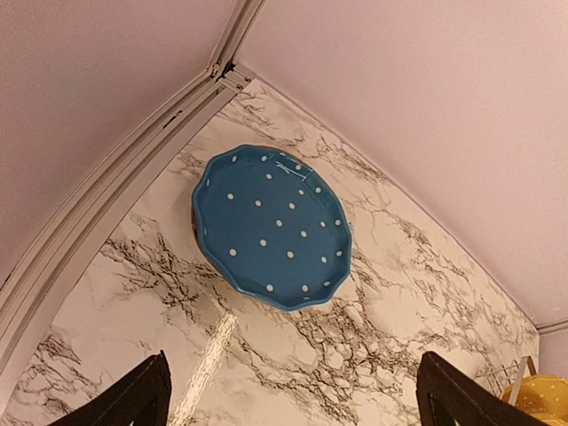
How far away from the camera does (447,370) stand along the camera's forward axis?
0.074 m

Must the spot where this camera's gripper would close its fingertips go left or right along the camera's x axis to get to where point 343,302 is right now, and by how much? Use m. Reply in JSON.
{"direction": "right", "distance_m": 0.068}

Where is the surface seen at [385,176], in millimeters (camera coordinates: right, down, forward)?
(182, -81, 545)

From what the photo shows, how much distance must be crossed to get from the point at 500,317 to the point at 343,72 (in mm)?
659

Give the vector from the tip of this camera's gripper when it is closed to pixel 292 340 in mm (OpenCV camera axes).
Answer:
(2, 84, 228)

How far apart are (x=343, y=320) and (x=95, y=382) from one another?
293mm

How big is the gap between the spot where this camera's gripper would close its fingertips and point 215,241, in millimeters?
206

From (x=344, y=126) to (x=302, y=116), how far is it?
8.2 centimetres

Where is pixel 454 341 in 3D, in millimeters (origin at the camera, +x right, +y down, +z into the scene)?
(303, 224, 461)

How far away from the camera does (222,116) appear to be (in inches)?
15.68

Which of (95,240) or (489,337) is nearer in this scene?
(95,240)

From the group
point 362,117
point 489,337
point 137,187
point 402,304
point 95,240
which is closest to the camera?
point 95,240

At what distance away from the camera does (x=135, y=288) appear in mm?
262

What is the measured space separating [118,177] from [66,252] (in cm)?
10.5

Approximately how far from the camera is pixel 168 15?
24.0 cm

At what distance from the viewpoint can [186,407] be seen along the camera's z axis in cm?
23.8

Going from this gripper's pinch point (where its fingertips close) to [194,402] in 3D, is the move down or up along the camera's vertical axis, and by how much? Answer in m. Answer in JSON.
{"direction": "down", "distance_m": 0.125}

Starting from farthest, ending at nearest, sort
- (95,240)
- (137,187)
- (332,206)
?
(332,206), (137,187), (95,240)

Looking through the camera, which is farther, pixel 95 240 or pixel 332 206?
pixel 332 206

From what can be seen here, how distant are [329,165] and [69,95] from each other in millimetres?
370

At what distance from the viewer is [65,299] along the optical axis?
0.731 feet

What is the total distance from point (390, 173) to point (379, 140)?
0.072 metres

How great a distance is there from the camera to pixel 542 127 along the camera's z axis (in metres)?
0.350

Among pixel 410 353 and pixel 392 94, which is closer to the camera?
pixel 410 353

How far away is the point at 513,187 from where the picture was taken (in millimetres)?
454

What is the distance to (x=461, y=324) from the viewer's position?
0.488 meters

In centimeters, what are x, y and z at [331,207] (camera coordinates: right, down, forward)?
(5.4, -1.5, 38.5)
